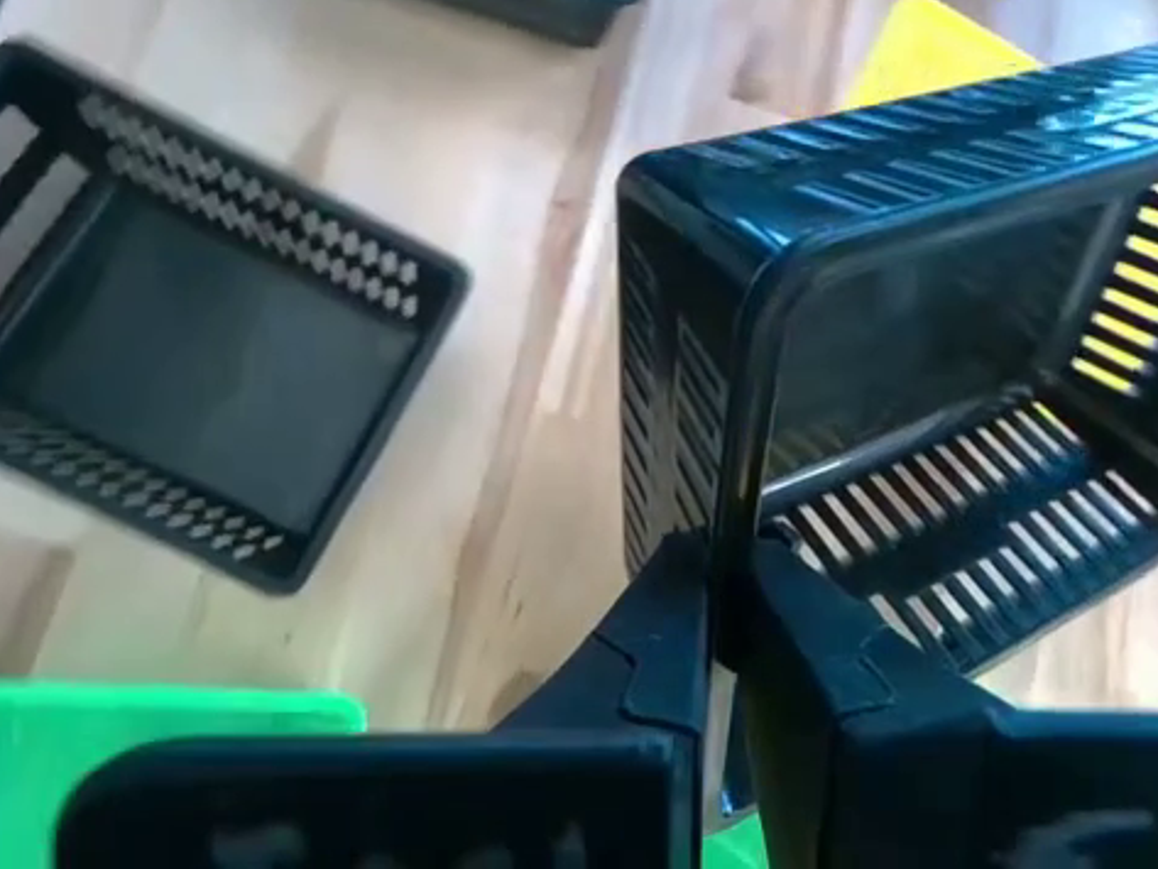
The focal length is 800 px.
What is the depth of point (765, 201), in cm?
8.9
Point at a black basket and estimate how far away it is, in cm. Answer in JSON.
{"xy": [138, 317], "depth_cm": 27.4}
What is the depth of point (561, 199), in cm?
31.5
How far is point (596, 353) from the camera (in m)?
0.306
